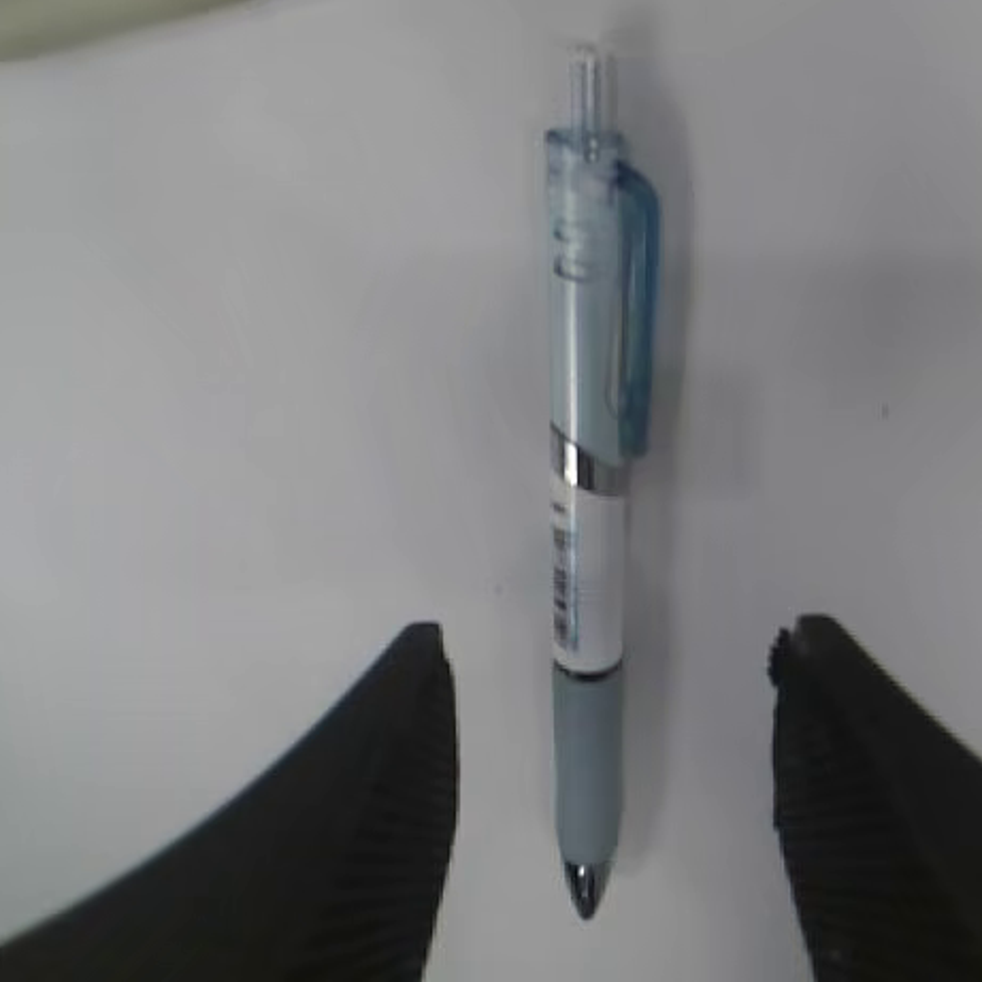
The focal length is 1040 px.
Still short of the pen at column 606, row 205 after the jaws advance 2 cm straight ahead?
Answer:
Yes
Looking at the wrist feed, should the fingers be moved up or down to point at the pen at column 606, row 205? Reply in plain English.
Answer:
The answer is up.
